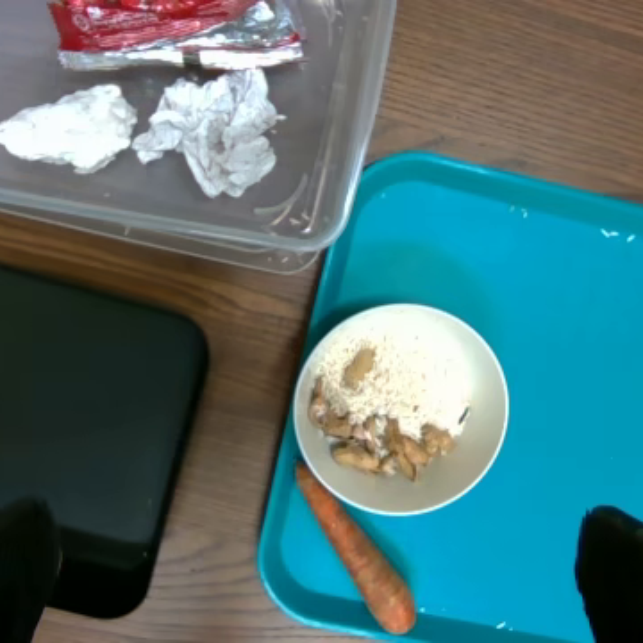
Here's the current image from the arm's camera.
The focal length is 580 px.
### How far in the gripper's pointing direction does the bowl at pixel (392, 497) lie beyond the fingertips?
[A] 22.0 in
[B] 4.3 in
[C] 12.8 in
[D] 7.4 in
D

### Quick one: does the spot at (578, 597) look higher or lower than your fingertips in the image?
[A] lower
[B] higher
A

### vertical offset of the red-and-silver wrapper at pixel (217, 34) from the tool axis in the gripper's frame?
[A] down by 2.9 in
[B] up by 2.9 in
B

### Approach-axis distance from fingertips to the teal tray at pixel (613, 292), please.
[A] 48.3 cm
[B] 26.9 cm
B

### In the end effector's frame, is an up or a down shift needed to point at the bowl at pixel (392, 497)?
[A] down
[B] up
A

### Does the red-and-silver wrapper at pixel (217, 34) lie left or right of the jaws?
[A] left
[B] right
A

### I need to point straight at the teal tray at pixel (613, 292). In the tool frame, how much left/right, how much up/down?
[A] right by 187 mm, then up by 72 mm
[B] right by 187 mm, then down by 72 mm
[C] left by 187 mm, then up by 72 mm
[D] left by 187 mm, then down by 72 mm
B

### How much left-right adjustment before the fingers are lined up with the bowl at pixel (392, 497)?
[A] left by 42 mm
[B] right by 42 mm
B

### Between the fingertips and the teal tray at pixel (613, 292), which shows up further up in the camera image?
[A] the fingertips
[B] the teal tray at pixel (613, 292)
B

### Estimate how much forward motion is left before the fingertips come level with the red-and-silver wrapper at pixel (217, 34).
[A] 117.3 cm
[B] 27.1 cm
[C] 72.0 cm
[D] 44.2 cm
B

